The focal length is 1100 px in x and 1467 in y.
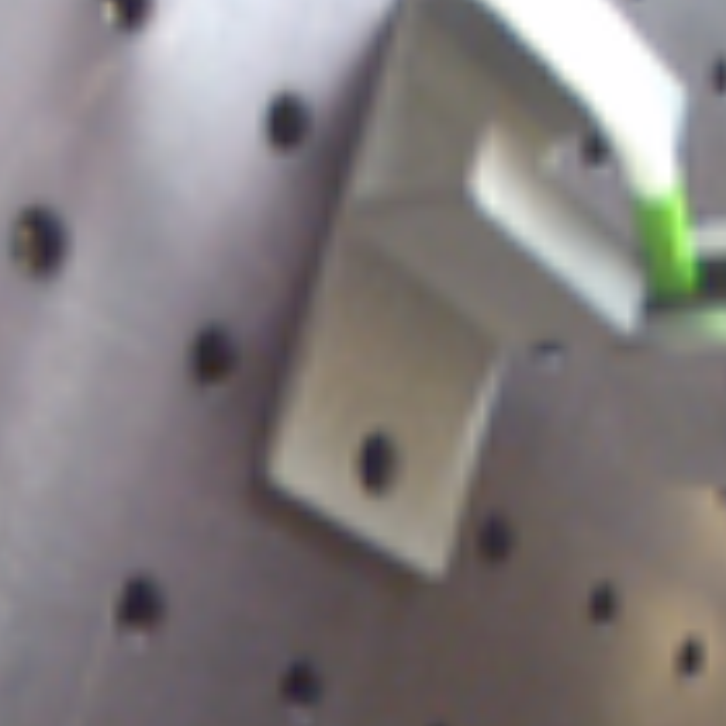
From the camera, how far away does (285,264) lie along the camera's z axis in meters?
0.137

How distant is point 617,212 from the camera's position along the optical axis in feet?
0.559

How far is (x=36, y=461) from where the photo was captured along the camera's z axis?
0.120 m

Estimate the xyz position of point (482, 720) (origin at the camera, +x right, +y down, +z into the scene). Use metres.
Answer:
(0.017, 0.040, 0.157)

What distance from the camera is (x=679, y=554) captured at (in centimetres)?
18.0

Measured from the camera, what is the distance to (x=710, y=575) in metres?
0.185

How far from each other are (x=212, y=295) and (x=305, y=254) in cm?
1.4

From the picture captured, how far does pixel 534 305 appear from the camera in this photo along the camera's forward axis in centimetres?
13.5

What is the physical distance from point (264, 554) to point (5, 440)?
35mm

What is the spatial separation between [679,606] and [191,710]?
0.295 feet

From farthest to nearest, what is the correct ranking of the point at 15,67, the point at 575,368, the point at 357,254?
the point at 575,368 → the point at 357,254 → the point at 15,67

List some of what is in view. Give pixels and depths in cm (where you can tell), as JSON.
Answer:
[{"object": "green band", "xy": [668, 233]}, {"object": "fixture", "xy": [482, 222], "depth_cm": 12.3}]

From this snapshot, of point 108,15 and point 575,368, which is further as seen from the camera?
point 575,368

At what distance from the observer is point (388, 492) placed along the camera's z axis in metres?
0.142

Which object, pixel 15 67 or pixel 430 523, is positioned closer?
pixel 15 67

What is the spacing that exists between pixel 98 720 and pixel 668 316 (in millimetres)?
77

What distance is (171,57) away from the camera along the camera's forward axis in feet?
0.421

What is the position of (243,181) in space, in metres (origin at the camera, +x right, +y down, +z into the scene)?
(-0.015, -0.017, 0.134)
